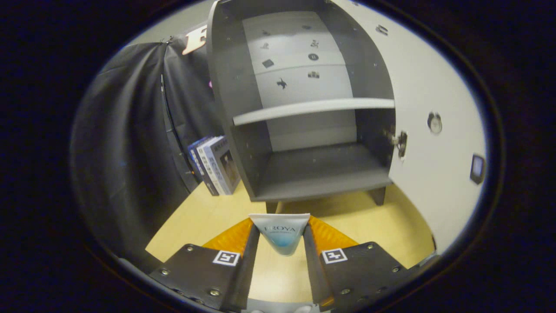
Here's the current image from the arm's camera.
Query: depth from camera for the spot at (253, 141)
Result: 32.6 cm
Query: Depth to the spot at (372, 83), please.
Result: 25.9 cm
Query: For the log: distance between the spot at (253, 141) and the spot at (366, 154)?
Result: 32.8 cm
Query: If I'm looking through this camera, how far away is the spot at (276, 68)?
Result: 40.6 cm
